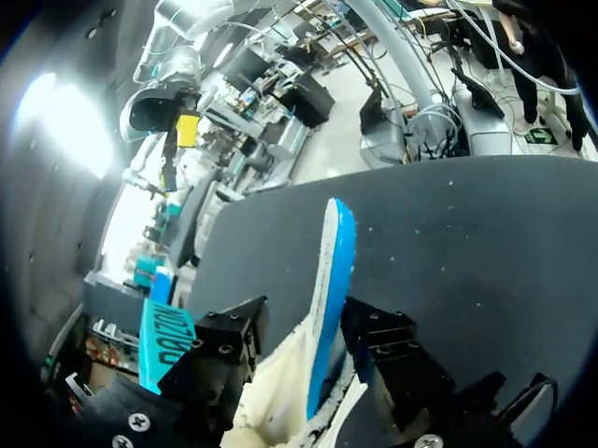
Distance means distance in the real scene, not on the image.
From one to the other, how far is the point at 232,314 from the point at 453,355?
164mm

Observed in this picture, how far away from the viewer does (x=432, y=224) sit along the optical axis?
0.161m

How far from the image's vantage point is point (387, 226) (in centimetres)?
19.6

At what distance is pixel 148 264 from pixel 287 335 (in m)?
1.866

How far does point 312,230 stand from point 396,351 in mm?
219

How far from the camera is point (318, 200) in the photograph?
29.3 centimetres

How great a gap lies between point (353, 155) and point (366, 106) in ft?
2.251

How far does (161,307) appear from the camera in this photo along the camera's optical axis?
43.8cm

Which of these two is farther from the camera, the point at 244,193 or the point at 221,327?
the point at 244,193

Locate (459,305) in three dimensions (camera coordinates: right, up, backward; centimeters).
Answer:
(12.3, -6.1, -11.7)

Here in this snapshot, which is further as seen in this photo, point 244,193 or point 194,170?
point 194,170

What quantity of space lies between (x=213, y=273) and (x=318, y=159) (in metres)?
1.545

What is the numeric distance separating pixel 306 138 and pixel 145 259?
6.989ft

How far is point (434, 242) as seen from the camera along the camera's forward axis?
0.505 feet

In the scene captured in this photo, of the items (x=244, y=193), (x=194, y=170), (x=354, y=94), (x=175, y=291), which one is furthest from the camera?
(x=194, y=170)

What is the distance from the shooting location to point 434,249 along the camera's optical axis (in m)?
0.151

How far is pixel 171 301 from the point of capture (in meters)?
1.042

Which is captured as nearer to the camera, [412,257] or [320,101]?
[412,257]

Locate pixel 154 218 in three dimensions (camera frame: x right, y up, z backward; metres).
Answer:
(-1.414, 0.115, -1.419)

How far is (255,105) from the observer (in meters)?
2.027

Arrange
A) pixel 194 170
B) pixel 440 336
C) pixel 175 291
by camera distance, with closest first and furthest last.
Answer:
pixel 440 336, pixel 175 291, pixel 194 170

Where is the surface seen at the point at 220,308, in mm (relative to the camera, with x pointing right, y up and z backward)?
(-189, -168, -377)

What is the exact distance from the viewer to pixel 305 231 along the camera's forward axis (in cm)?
28.6
